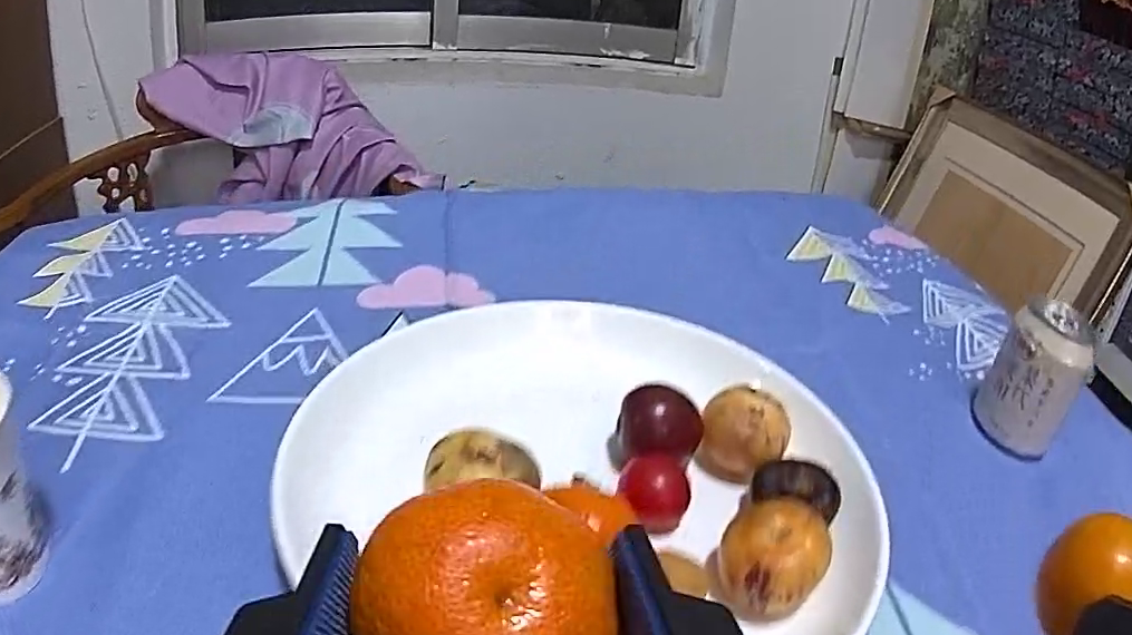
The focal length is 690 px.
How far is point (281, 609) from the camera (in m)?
0.094
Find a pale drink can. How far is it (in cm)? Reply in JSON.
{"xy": [1039, 371], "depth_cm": 30.9}
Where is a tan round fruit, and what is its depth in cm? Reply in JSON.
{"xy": [773, 557], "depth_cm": 22.7}
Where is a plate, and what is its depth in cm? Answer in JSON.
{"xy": [544, 377], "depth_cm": 36.2}
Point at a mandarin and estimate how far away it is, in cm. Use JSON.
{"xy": [482, 603], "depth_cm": 9.8}
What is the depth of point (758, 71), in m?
1.300
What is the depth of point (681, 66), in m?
1.371
